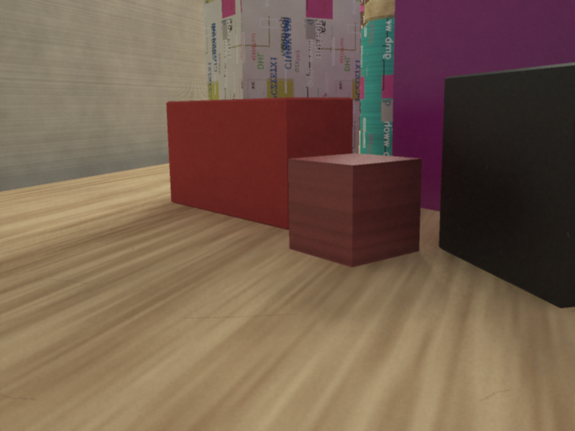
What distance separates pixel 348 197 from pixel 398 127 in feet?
0.473

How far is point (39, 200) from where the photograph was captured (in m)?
0.372

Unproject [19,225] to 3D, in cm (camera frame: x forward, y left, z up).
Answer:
(29.1, 13.4, -0.5)

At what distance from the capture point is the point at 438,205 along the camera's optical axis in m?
0.316

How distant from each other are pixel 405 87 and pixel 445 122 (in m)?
0.112

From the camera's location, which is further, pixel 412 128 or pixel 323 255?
pixel 412 128

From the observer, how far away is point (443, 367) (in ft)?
0.419

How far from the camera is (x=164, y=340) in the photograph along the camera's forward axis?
145 millimetres

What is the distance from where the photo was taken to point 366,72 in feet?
1.491

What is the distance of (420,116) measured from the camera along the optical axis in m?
0.319

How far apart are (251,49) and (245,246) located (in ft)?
0.592

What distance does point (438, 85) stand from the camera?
306 mm

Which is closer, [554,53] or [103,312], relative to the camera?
[103,312]

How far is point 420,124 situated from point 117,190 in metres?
0.217

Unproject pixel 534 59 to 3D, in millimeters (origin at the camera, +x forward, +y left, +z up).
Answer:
(258, -109, 69)

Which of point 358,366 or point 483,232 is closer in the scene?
point 358,366

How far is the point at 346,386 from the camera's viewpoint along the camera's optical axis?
12.0 centimetres

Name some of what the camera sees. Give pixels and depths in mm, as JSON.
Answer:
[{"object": "block", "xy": [250, 151], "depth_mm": 286}]
